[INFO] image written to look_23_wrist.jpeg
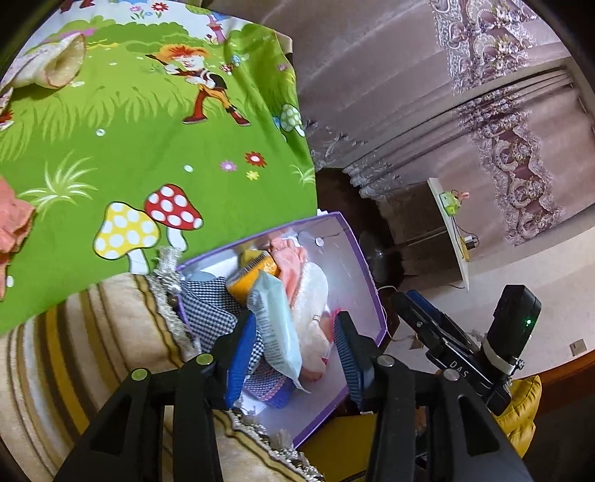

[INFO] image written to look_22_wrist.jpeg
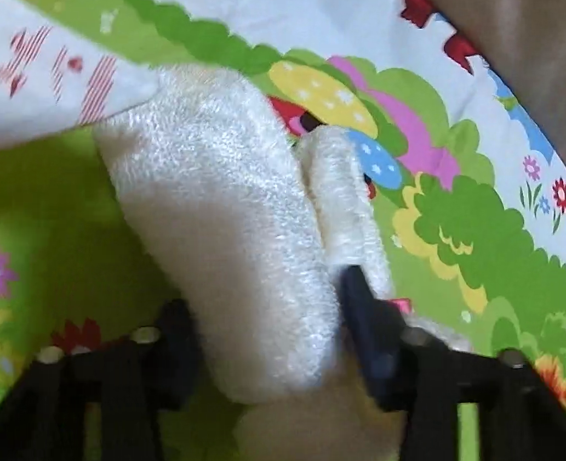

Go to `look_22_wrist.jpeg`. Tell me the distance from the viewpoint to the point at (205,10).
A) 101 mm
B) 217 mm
B
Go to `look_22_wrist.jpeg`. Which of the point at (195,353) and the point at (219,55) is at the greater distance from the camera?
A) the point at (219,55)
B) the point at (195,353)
A
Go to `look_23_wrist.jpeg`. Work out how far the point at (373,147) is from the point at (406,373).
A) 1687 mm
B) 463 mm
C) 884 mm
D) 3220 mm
A
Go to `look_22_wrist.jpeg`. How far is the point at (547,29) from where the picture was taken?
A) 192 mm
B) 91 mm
A
